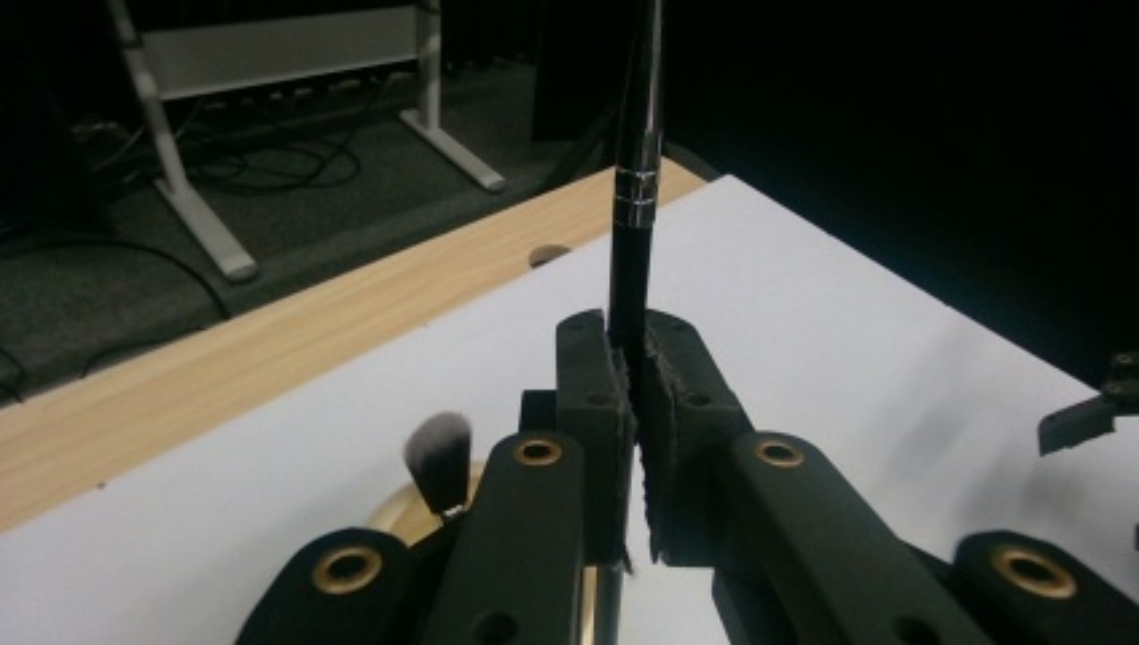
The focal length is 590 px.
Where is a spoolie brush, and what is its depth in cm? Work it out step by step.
Pixel: (436, 450)
Edges: (434, 511), (439, 414)
Apparent size = √((439 − 434)² + (511 − 414)²) = 97 px
Physical size ≈ 3.6 cm
Depth = focal length × physical size ÷ apparent size = 590 × 3.6 ÷ 97 = 21.9 cm
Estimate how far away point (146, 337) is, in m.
1.216
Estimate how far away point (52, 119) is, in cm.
115.1
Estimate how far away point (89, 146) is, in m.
1.600
